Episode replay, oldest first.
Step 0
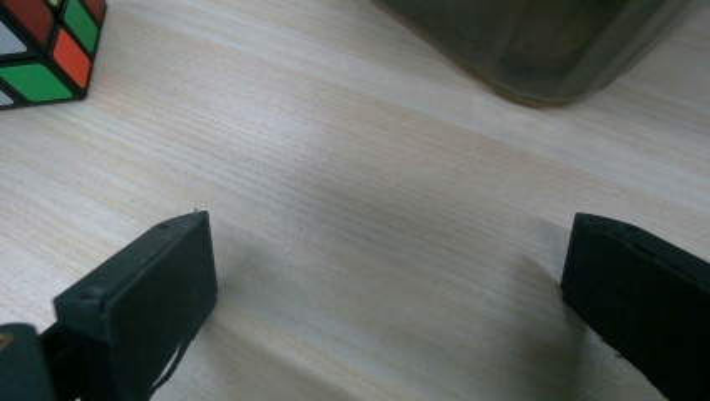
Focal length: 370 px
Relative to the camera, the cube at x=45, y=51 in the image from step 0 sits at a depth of 112 mm.
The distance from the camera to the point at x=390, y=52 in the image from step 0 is 139 mm.
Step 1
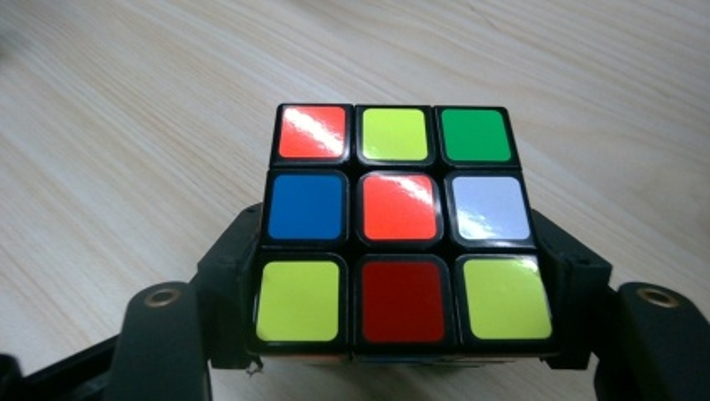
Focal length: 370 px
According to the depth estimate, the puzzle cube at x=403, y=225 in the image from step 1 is 68 mm from the camera.
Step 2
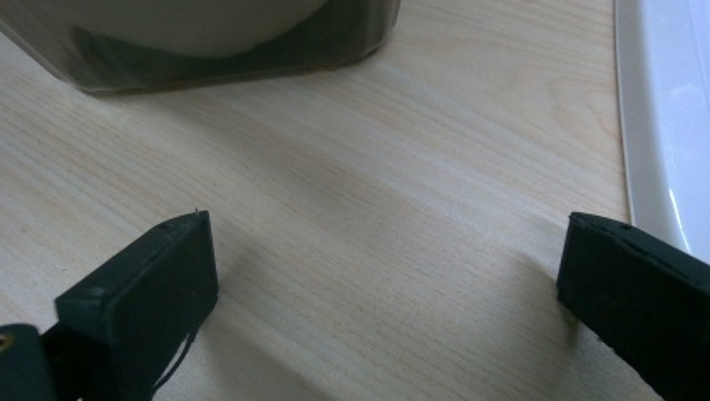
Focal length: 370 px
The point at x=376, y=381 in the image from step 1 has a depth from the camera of 114 mm.
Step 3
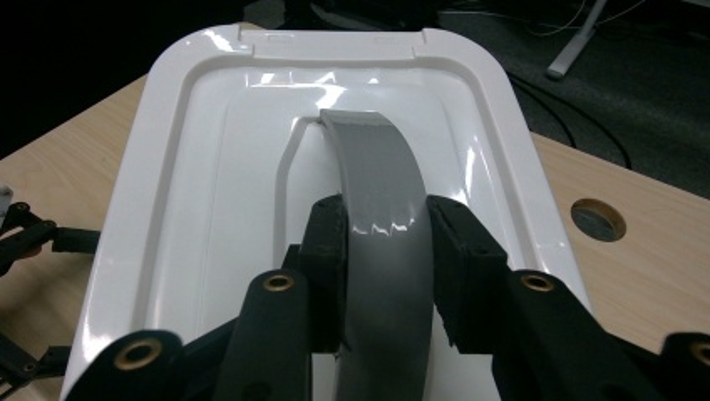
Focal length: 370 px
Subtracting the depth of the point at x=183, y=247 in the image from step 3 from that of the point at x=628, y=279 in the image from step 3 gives 176 mm.
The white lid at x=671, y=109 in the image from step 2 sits 115 mm from the camera.
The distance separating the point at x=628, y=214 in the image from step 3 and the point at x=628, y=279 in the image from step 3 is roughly 75 mm.
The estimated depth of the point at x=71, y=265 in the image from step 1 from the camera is 129 mm.
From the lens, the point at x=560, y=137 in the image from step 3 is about 1318 mm away.
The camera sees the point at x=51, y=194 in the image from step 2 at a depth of 111 mm.
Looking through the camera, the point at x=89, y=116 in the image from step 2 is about 125 mm away.
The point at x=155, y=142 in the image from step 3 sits 152 mm from the camera.
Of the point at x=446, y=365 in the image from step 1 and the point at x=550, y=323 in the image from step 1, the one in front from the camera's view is the point at x=550, y=323 in the image from step 1.
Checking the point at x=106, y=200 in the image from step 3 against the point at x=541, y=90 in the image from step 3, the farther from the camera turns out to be the point at x=541, y=90 in the image from step 3.
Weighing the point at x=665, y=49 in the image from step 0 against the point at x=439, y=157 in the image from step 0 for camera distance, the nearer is the point at x=439, y=157 in the image from step 0.
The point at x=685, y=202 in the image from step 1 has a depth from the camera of 141 mm.
